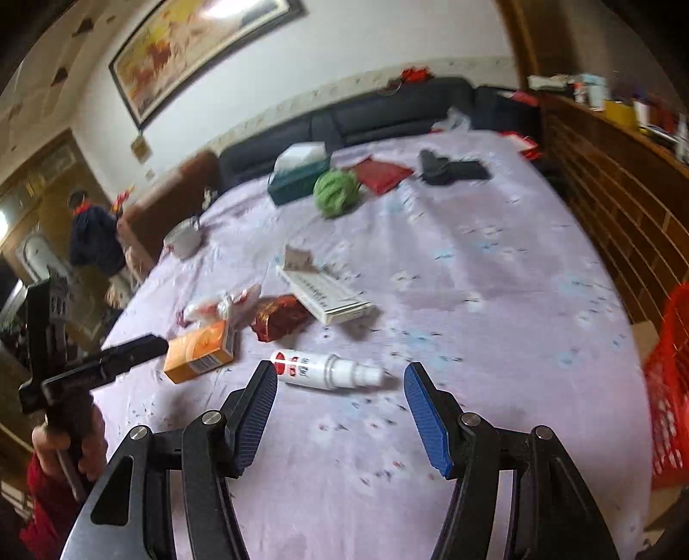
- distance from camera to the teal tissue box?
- Roughly 49.4 cm.
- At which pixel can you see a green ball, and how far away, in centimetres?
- (338, 192), 39.4 cm
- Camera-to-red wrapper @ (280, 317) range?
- Roughly 25.9 cm.
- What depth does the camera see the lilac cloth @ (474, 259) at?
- Roughly 25.5 cm.
